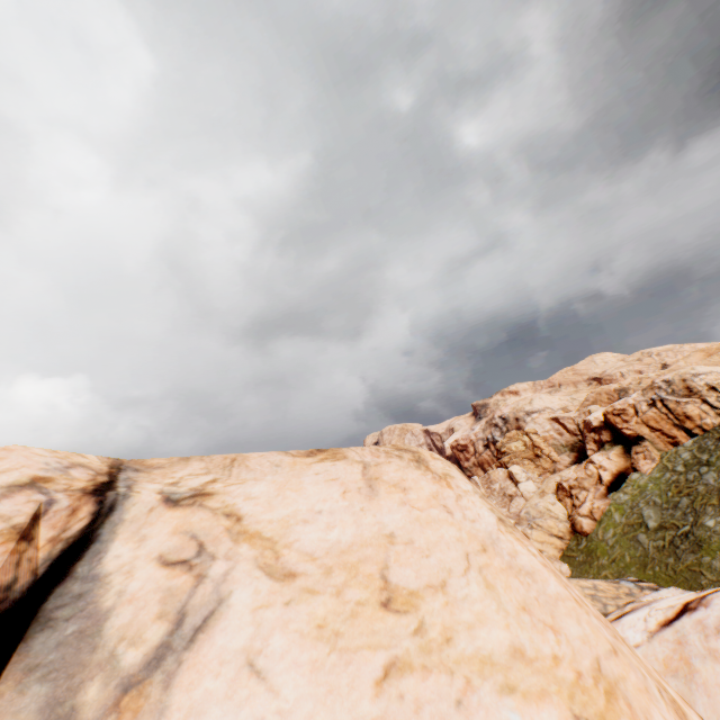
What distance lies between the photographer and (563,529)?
115 feet

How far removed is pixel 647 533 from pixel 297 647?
35.3 meters

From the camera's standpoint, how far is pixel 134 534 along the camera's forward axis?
15.7ft

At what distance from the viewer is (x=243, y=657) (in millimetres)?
3848

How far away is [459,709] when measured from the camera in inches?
151

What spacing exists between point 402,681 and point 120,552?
3711 millimetres

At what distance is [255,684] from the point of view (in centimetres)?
367

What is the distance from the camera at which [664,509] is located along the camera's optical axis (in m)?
29.0

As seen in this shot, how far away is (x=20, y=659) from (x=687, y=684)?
372 inches

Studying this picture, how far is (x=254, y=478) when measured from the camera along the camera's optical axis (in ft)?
20.7

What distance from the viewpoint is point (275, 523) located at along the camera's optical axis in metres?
5.39

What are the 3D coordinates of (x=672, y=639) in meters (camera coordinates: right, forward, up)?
(5.76, 6.64, -5.15)

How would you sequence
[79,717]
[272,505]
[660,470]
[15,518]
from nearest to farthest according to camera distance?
[79,717] < [15,518] < [272,505] < [660,470]

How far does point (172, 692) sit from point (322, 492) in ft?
10.6

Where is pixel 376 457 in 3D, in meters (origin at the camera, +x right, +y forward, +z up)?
(0.37, 8.12, -2.20)

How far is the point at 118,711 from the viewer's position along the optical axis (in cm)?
333

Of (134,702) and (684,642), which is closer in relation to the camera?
(134,702)

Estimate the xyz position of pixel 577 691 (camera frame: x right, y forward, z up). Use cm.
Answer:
(255, 422, -388)

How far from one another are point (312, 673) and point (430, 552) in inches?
94.8

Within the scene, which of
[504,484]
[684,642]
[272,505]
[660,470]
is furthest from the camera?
[504,484]

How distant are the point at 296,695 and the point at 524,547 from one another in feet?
14.7

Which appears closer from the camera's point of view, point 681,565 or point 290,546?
point 290,546

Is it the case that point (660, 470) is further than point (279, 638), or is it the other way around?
point (660, 470)
